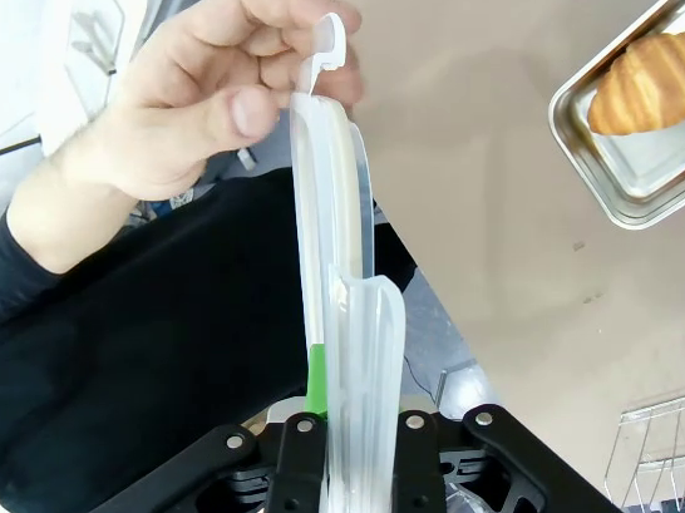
- Say the depth of the spot at pixel (388,383). (in centimeters)
- Maybe 10 cm.
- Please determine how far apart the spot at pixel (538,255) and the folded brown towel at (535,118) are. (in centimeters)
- I can't see the folded brown towel here.
- Can the camera see the open steel tin right now?
- yes
- What depth does the camera see the spot at pixel (132,43) at in centimeters?
- Around 76 cm.
